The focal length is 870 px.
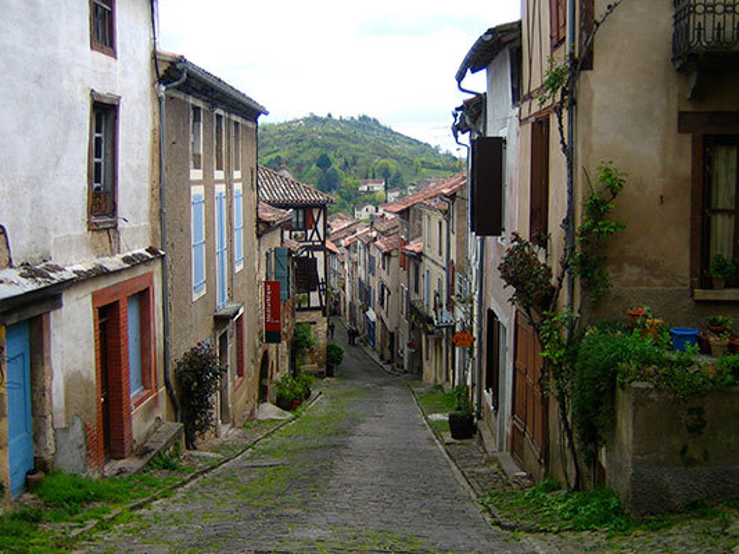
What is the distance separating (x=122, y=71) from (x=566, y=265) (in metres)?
6.54

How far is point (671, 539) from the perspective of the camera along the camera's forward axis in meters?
7.45

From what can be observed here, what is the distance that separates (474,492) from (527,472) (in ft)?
3.16

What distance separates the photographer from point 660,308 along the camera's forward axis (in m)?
9.50

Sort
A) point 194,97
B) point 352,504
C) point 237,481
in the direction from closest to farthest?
point 352,504 < point 237,481 < point 194,97

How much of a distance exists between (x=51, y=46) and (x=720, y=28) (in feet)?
23.1

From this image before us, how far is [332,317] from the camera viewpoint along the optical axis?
7522 centimetres

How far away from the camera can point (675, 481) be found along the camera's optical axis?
807 cm

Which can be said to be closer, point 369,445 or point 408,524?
point 408,524

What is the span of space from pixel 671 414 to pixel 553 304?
2.71m

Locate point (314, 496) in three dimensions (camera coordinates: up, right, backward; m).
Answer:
(-2.76, -0.70, -10.94)

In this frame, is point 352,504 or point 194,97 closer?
point 352,504

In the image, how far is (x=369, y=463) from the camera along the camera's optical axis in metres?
14.2

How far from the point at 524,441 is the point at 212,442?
673cm

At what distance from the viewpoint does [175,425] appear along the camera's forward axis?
546 inches

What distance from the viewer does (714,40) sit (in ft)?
28.6

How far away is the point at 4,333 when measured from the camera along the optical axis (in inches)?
334

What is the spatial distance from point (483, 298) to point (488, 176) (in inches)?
139

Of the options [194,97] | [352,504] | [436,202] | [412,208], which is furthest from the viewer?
[412,208]

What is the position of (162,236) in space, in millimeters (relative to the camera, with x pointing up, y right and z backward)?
(636, -3215, -13522)

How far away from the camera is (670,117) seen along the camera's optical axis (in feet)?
30.6

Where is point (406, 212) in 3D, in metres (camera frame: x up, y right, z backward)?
(3.18, 1.85, -42.99)
